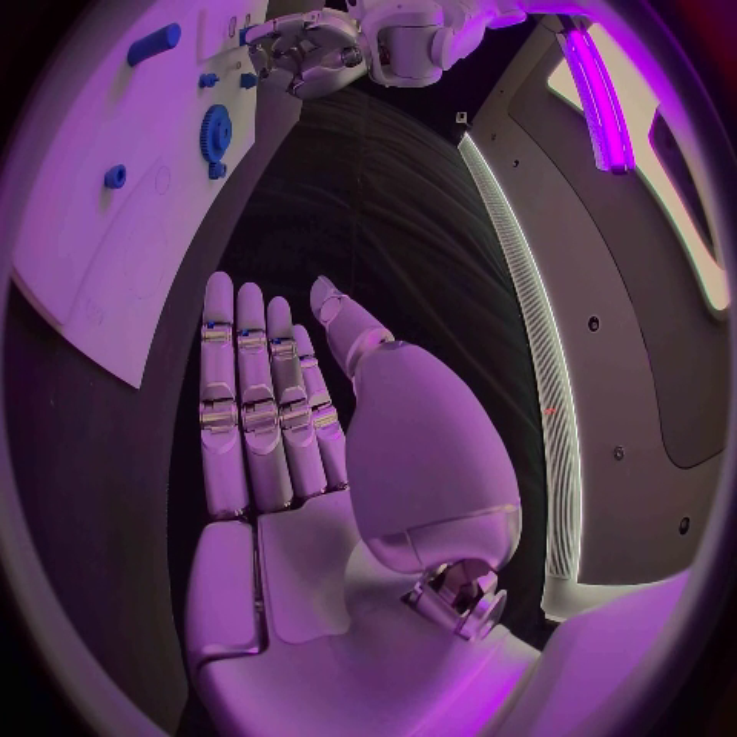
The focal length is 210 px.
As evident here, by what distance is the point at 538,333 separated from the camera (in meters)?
1.11

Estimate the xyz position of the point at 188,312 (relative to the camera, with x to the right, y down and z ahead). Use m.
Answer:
(-0.252, -0.066, 0.234)

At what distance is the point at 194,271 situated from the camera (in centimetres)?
22.6

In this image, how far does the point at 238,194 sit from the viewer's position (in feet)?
0.98

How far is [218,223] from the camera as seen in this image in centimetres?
26.2

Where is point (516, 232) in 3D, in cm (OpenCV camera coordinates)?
(129.2, -91.5, 129.7)

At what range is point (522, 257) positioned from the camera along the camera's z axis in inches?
48.77

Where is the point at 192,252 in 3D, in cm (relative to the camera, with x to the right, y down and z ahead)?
(-23.1, -12.7, 20.9)

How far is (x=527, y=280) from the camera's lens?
119.7 centimetres

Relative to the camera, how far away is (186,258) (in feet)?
0.65

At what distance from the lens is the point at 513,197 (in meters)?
1.37

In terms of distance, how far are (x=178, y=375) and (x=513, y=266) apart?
6.240 ft

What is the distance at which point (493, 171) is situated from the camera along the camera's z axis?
1.58m
